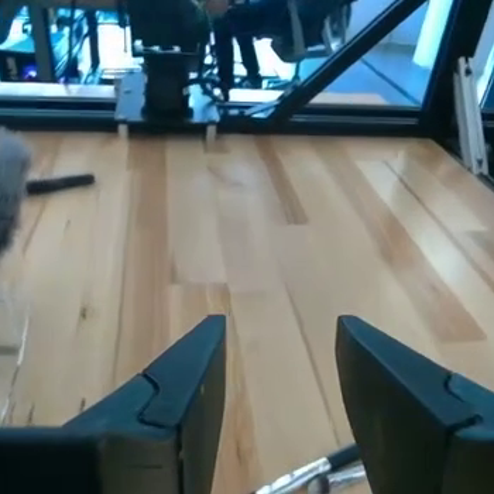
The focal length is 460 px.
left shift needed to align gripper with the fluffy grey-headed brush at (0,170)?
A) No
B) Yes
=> B
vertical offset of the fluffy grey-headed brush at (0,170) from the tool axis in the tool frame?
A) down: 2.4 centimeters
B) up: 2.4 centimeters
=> B
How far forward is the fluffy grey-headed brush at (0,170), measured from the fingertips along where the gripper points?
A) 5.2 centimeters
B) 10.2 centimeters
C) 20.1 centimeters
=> B
